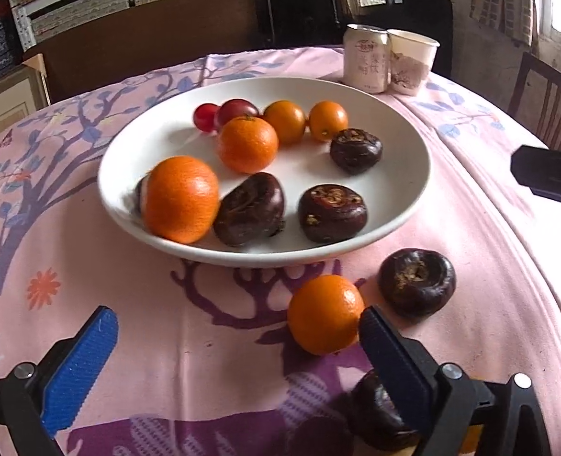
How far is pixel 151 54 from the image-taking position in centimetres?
85.0

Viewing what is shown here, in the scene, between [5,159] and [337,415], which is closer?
[337,415]

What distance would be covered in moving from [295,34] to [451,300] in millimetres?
1074

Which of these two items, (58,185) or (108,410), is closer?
(108,410)

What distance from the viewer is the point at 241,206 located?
0.152 meters

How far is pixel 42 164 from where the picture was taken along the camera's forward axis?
0.848 feet

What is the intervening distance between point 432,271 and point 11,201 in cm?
37.6

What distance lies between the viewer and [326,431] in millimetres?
109

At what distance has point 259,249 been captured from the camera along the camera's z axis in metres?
0.161

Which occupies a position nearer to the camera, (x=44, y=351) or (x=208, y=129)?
(x=44, y=351)

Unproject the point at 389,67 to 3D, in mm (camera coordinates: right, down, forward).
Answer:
(159, -218, 345)

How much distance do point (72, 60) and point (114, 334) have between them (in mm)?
1125

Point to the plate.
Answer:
[407,204]

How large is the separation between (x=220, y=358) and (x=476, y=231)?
0.653 ft

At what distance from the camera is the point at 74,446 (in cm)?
8.8

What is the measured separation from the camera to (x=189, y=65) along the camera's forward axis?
436mm

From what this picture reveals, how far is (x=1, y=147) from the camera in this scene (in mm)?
311

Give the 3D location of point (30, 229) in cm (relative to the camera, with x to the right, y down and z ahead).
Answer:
(-21.4, 0.2, 18.7)
